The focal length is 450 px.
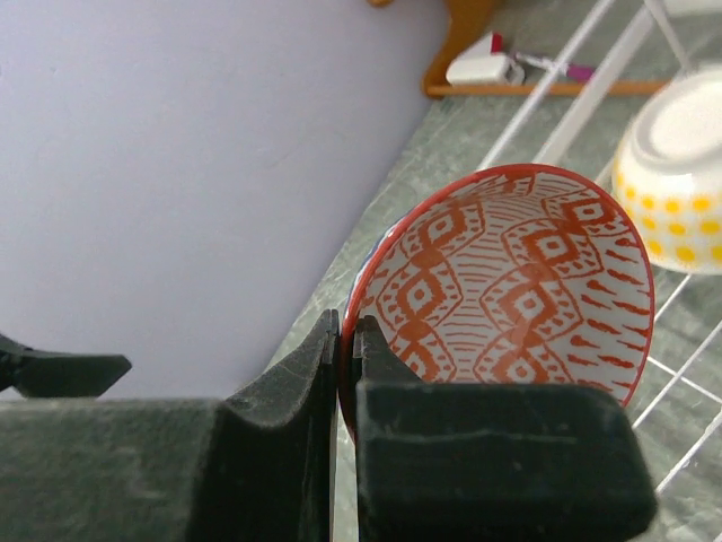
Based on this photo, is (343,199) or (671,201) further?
(343,199)

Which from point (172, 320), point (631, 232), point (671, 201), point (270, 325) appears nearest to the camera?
point (631, 232)

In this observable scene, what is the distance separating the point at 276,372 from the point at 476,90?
521 millimetres

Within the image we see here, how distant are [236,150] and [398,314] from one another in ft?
1.642

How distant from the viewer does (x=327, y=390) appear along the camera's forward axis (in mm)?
82

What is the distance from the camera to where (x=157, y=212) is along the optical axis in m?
0.591

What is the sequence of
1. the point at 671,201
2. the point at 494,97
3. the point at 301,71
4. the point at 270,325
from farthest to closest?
1. the point at 270,325
2. the point at 301,71
3. the point at 494,97
4. the point at 671,201

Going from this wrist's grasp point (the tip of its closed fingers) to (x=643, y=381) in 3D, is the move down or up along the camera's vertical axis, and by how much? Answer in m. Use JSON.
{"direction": "down", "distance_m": 0.054}

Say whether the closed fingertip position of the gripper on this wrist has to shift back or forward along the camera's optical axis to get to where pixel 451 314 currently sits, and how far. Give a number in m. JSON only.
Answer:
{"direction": "forward", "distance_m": 0.033}

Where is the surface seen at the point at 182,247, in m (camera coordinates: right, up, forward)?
(-0.263, 0.028, 0.620)

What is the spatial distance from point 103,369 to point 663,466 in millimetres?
383

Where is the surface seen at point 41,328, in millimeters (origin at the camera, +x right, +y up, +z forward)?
(-438, -80, 584)

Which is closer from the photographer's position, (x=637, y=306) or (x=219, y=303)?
(x=637, y=306)

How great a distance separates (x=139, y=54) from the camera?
1.706 ft

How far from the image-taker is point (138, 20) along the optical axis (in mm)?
508

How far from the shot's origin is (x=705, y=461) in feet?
0.769

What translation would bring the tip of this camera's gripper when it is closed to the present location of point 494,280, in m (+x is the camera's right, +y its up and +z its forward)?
(0.054, 0.012, 0.033)

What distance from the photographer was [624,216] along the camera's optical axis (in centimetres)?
16.0

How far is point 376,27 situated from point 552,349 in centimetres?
56.3

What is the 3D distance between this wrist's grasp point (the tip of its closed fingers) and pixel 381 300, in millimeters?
19

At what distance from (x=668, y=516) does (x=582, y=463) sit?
0.280m

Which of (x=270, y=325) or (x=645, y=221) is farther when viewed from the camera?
(x=270, y=325)

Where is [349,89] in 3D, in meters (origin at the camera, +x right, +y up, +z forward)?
(-0.029, 0.251, 0.625)

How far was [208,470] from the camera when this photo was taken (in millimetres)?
31

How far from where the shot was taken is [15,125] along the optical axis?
499 millimetres

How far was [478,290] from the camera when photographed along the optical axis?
182mm

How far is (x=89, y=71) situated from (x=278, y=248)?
0.318 m
